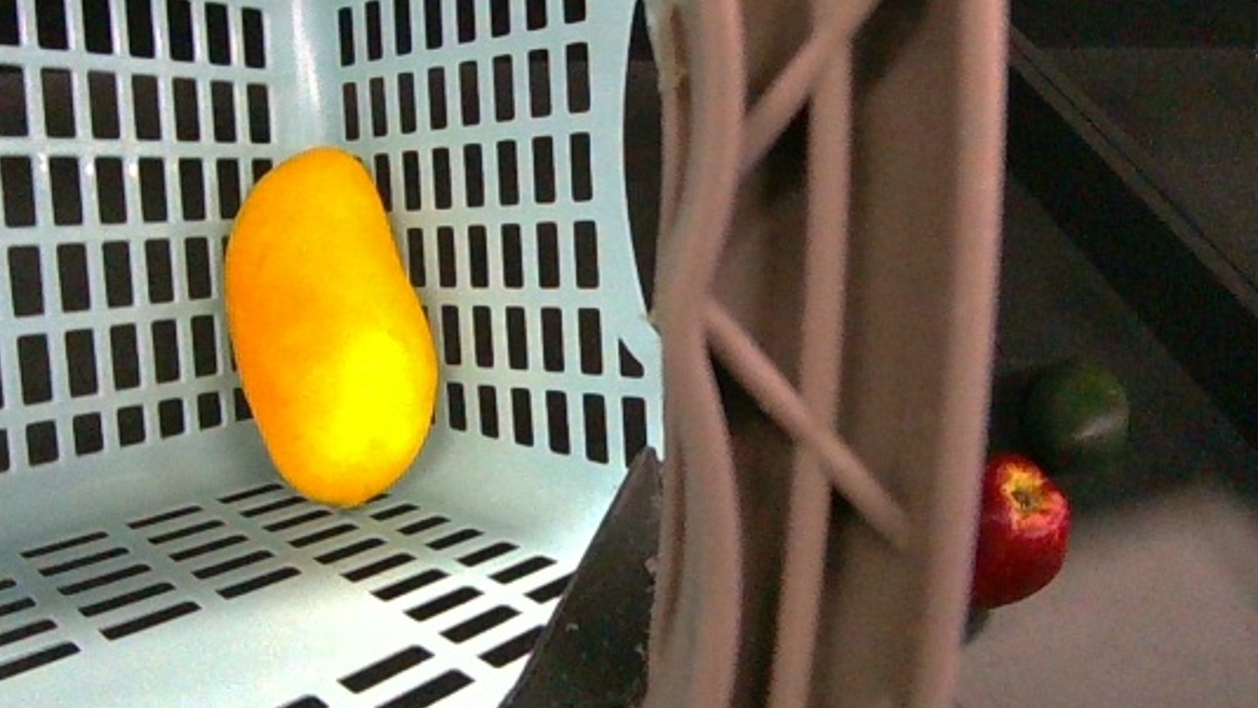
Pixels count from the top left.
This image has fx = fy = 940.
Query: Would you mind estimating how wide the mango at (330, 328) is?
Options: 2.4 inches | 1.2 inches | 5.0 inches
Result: 2.4 inches
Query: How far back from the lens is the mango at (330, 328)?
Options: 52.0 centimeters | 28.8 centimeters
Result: 28.8 centimeters
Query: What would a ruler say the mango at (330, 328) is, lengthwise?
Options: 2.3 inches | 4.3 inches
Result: 4.3 inches
